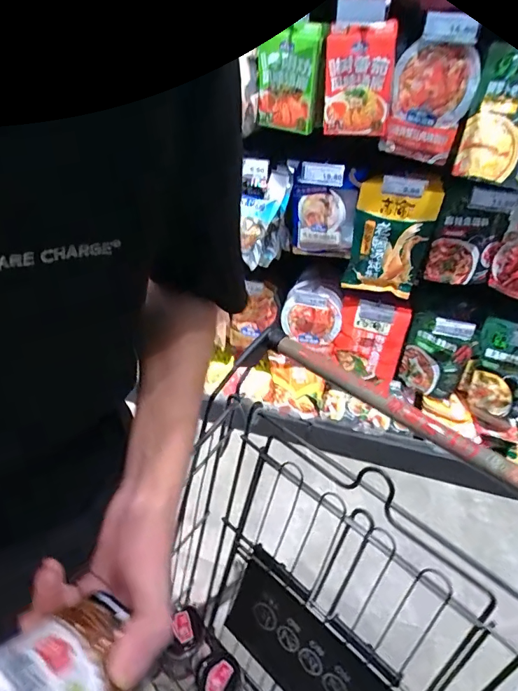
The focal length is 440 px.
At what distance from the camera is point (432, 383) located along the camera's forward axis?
1.31 metres

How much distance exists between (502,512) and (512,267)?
0.78 meters

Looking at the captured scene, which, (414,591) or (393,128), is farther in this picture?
(393,128)

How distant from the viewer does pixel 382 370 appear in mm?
1342

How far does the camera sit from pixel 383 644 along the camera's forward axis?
1.621 feet

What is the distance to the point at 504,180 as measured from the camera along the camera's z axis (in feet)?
2.86

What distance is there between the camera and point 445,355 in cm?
123.1

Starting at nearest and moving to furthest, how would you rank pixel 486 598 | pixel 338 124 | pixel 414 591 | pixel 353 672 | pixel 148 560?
pixel 148 560 → pixel 486 598 → pixel 414 591 → pixel 353 672 → pixel 338 124

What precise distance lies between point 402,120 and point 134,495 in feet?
3.16

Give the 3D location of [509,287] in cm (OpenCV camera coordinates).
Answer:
(62.1, -14.3, 108.1)

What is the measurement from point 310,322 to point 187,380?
3.204ft

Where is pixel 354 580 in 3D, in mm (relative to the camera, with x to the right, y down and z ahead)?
(111, 273, 506)

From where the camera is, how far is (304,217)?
3.848ft

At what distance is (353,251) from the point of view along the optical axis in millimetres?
1168

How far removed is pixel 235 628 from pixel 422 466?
0.95 meters

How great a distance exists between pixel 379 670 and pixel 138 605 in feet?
1.25

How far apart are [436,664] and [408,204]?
0.88 metres

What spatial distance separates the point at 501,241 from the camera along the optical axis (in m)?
1.09

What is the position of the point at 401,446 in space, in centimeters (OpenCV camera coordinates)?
(44.6, 31.4, 136.3)

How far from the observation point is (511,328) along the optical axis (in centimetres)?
117.5

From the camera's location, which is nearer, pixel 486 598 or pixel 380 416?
pixel 486 598

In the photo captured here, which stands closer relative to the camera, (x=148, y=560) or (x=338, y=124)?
(x=148, y=560)

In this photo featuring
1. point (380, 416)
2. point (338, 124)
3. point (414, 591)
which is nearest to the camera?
point (414, 591)
